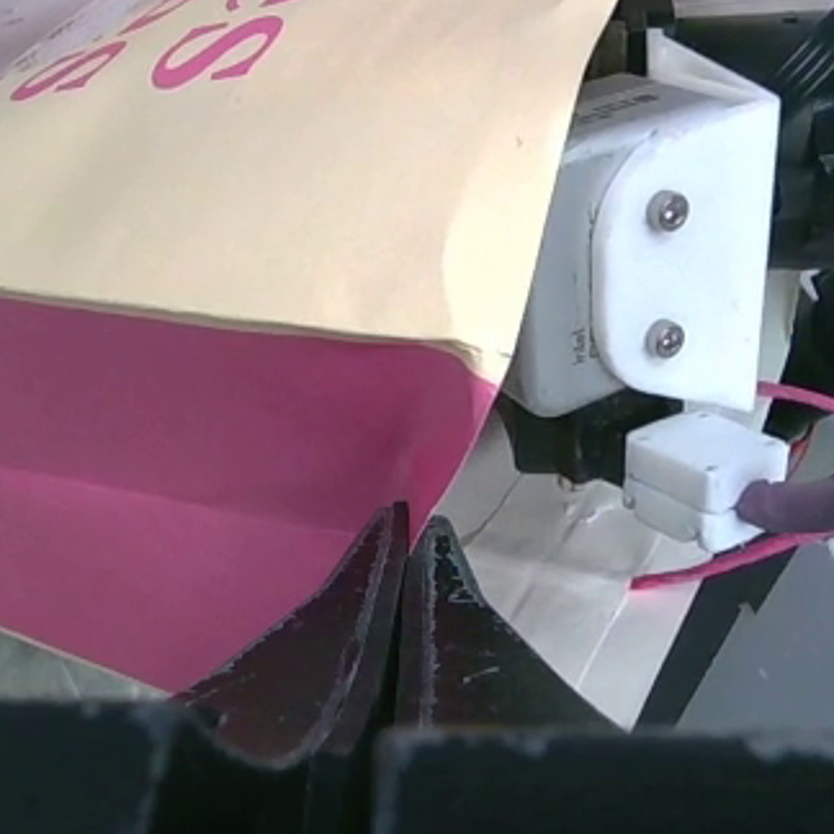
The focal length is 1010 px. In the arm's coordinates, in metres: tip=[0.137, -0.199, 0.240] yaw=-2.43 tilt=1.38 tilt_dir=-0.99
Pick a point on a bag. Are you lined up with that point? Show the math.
Bag: at (150, 127)
Spot straight below the gripper: (25, 728)
Offset right in the image ≈ -0.047 m (measured parallel to the ground, though from here the point appears right of the landing spot)
Offset up in the image ≈ 0.059 m
Image right, in the arm's axes = (cos(yaw), sin(yaw)) = (cos(-2.43), sin(-2.43)) = (-0.757, -0.653)
Image up, in the arm's axes = (-sin(yaw), cos(yaw)) = (0.653, -0.757)
Move = offset right × image right + offset up × image up = -0.047 × (-0.757, -0.653) + 0.059 × (0.653, -0.757) = (0.074, -0.014) m
Target = tip + move = (0.137, -0.199) + (0.074, -0.014) = (0.211, -0.213) m
Distance to move = √(0.074² + (-0.014)²) = 0.075 m
Lined up (within 0.02 m)? 0.075 ≥ 0.02, so no
